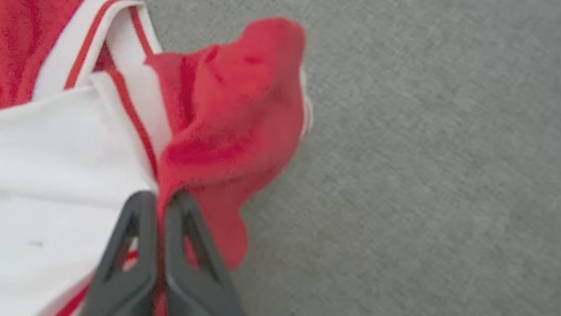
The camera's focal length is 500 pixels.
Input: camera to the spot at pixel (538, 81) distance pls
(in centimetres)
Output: ~23.9 centimetres
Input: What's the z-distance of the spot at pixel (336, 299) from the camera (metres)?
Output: ~0.190 metres
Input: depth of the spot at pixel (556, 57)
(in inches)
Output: ~9.7 inches
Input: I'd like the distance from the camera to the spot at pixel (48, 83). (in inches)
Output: ~6.8 inches
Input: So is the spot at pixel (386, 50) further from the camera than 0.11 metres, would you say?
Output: Yes
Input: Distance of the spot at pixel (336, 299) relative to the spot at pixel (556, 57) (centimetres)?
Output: ~14.5 centimetres
